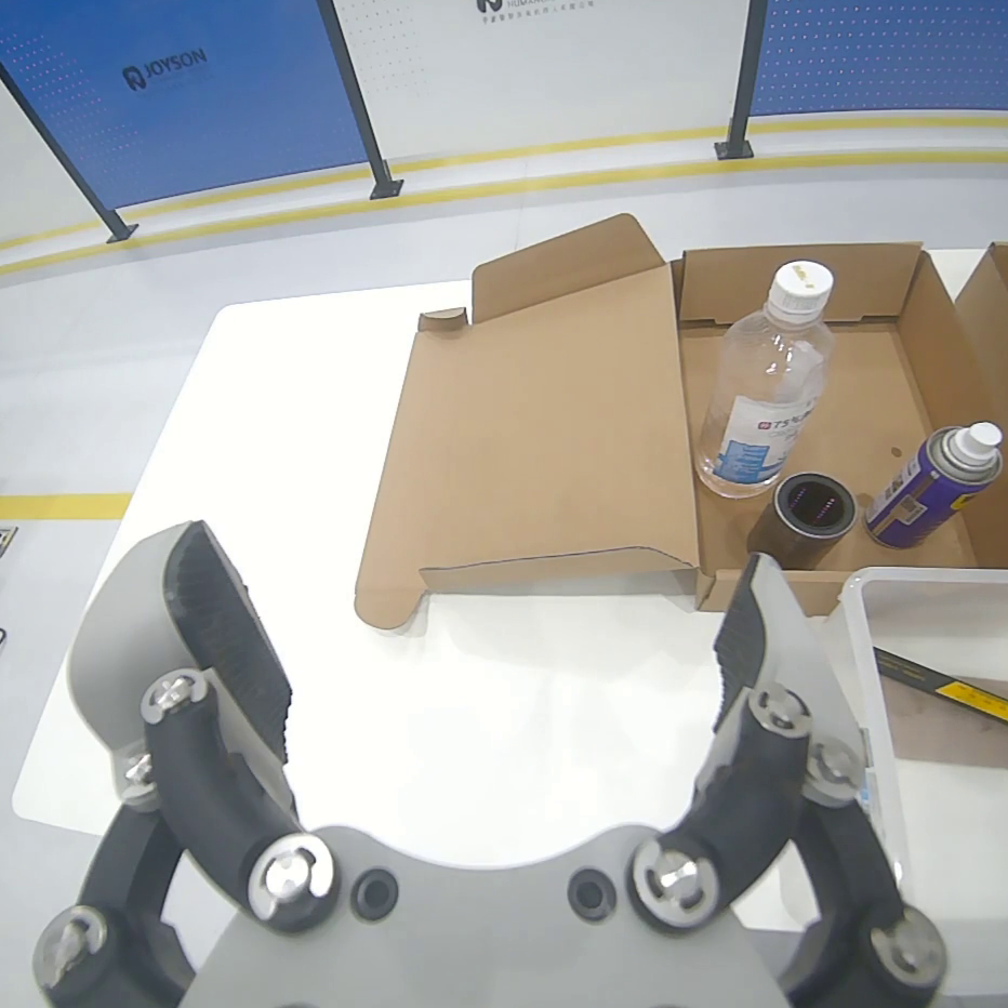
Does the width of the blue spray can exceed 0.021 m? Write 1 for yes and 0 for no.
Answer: 1
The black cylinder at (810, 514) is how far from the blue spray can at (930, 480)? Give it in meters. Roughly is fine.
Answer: About 0.07 m, straight-line.
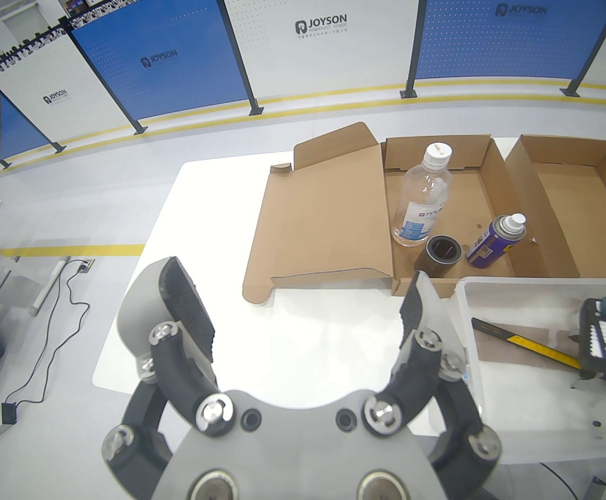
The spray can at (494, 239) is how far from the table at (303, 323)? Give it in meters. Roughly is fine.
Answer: About 0.31 m, straight-line.
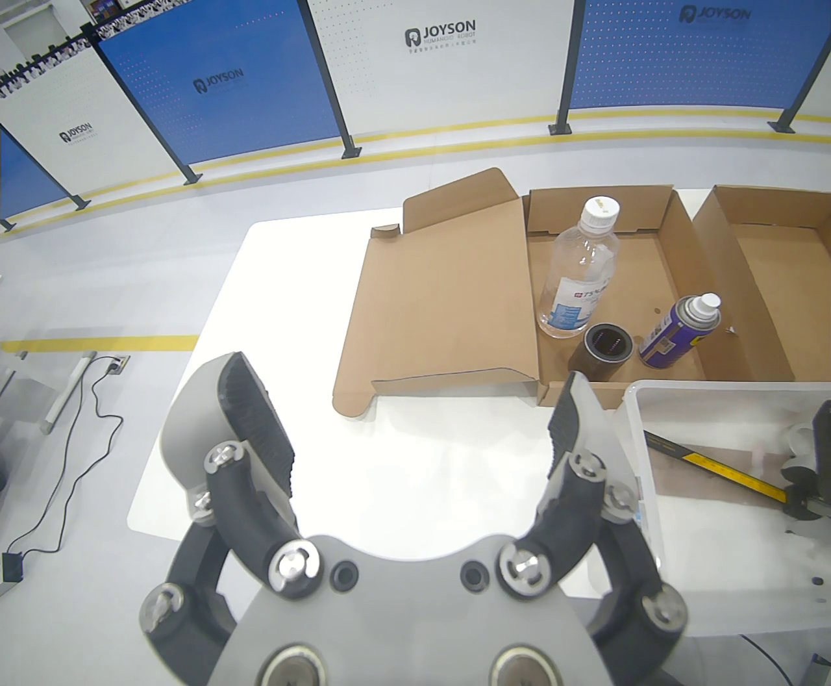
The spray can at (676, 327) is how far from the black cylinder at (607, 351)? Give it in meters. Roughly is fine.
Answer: About 0.07 m, straight-line.
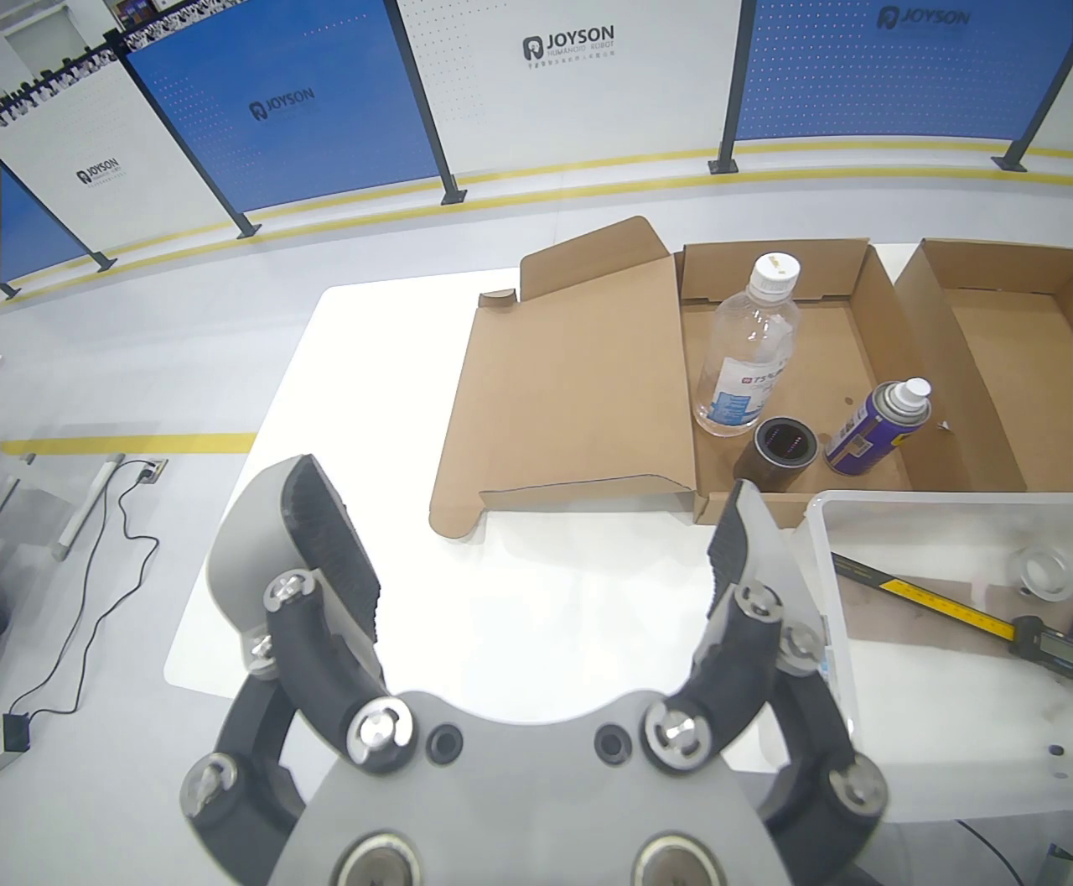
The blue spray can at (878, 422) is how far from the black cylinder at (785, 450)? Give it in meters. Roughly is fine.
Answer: About 0.07 m, straight-line.
